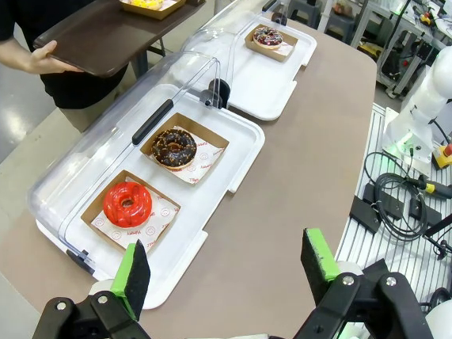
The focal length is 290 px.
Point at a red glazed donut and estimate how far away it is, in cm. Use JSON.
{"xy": [127, 201], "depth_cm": 52.1}
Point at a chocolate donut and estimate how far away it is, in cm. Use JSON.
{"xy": [175, 147], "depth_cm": 59.5}
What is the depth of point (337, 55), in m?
0.872
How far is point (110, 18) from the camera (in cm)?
58.8
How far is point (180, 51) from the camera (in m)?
0.548
